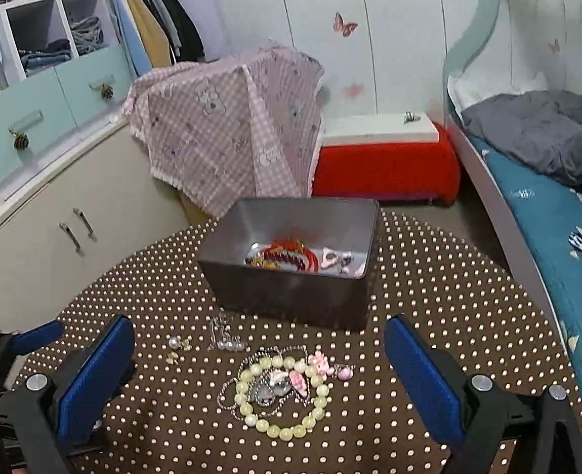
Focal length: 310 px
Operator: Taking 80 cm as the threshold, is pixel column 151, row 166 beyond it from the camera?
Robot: Yes
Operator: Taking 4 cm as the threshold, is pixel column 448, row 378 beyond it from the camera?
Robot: Yes
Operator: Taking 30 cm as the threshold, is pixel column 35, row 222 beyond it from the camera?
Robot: Yes
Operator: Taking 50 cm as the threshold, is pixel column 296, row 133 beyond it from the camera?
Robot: Yes
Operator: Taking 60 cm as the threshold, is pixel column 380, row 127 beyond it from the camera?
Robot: Yes
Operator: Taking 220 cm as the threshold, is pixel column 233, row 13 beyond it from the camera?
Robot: No
